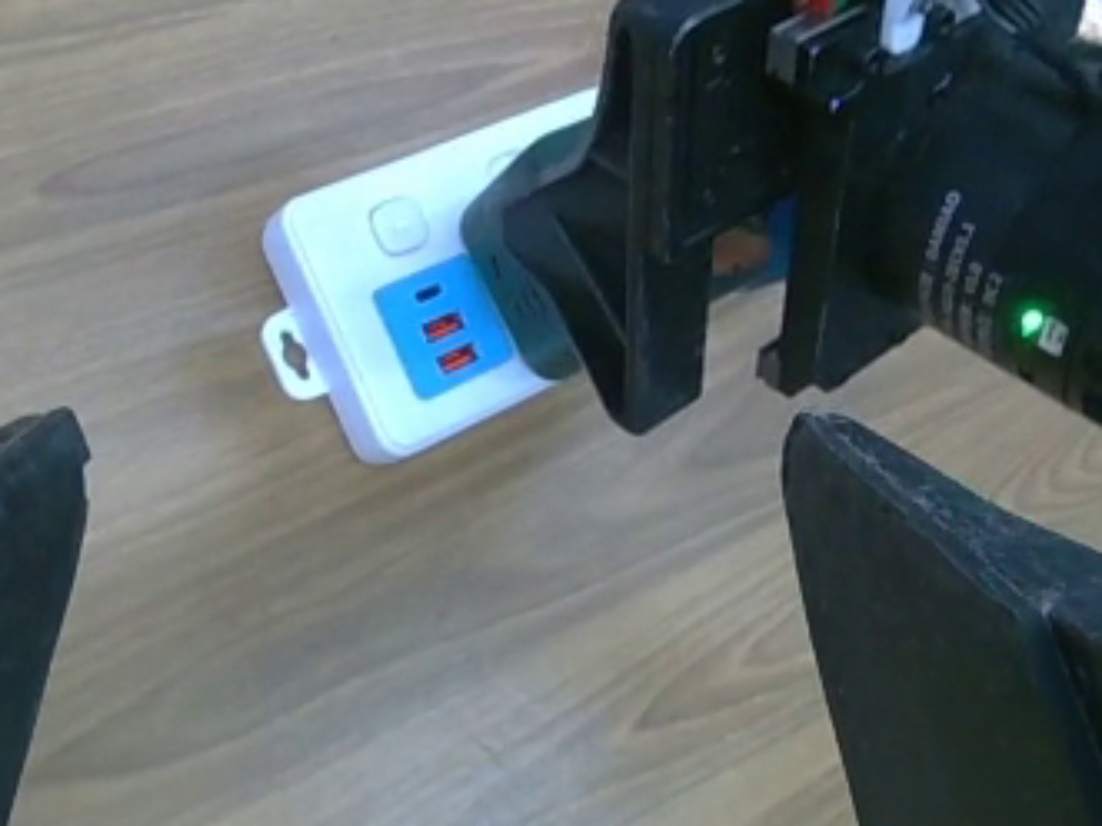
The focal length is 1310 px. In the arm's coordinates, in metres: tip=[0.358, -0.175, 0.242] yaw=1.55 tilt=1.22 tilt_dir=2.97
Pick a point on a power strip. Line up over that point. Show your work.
Power strip: at (361, 261)
Spot straight below the gripper: (140, 583)
Gap right in the picture ≈ 0.049 m
Gap up in the picture ≈ 0.088 m
Picture right, in the arm's axes = (cos(yaw), sin(yaw)) = (cos(1.55), sin(1.55)) = (0.021, 1.000)
Picture up, in the arm's axes = (-sin(yaw), cos(yaw)) = (-1.000, 0.021)
Move = gap right × picture right + gap up × picture up = 0.049 × (0.021, 1.000) + 0.088 × (-1.000, 0.021) = (-0.087, 0.051) m
Goal = tip + move = (0.358, -0.175) + (-0.087, 0.051) = (0.271, -0.124) m
Length of the move = √((-0.087)² + 0.051²) = 0.101 m
Lined up already (within 0.02 m)? 0.101 ≥ 0.02, so no
